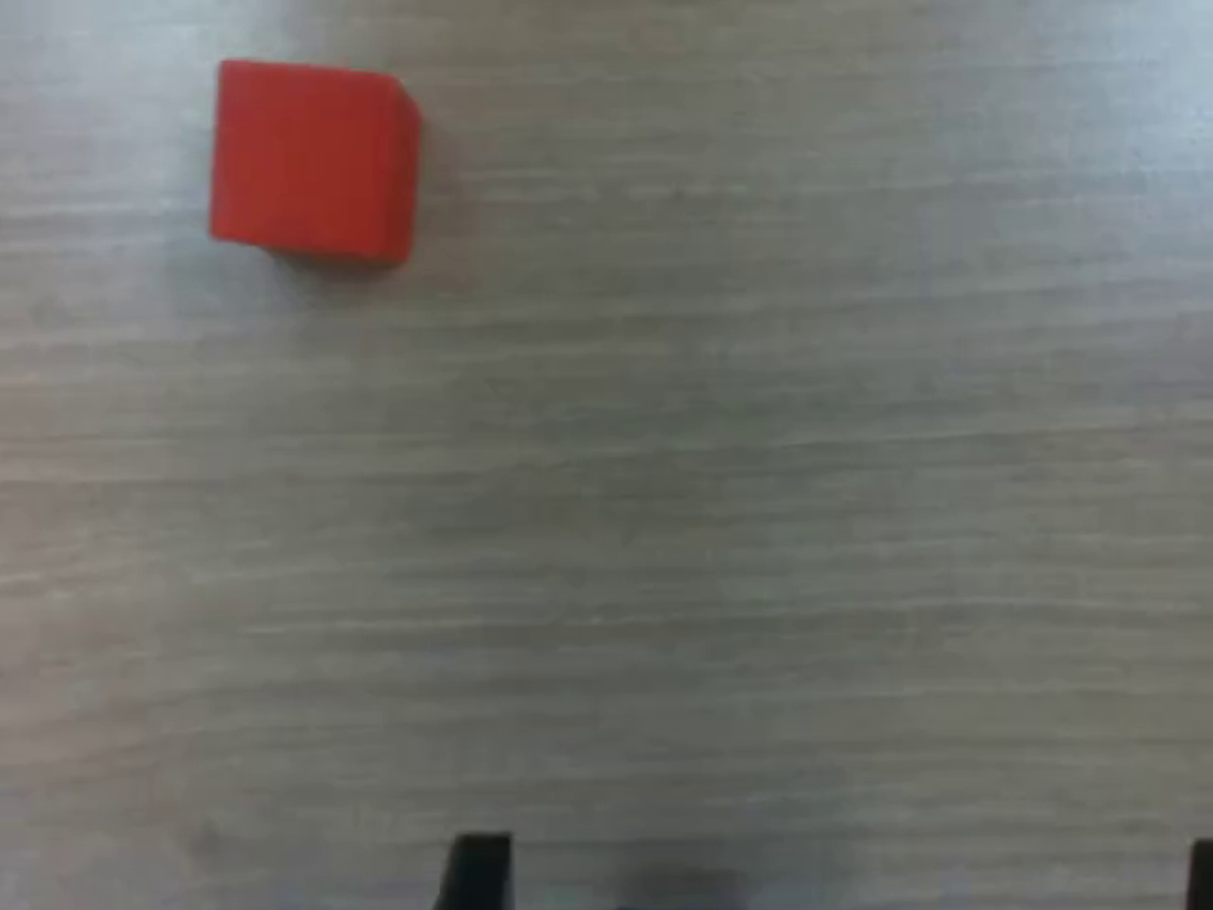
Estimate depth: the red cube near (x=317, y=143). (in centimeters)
It's roughly 17 centimeters from the lens.
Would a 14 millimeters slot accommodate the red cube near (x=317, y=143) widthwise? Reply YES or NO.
NO
